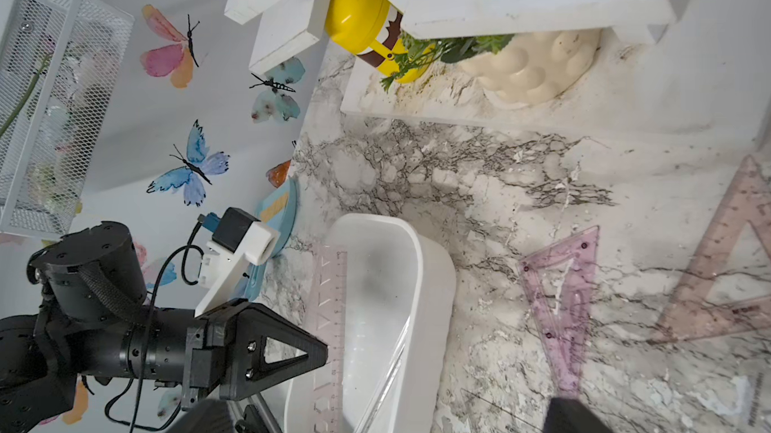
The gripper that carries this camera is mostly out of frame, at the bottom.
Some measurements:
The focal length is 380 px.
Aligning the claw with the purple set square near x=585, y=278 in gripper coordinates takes 5.9 inches right and 3.0 inches down.
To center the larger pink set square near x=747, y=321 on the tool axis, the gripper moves 7.9 inches right and 2.2 inches down.
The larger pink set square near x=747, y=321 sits 9.1 inches from the gripper's fingertips.
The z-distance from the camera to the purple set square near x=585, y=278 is 10.8 inches.
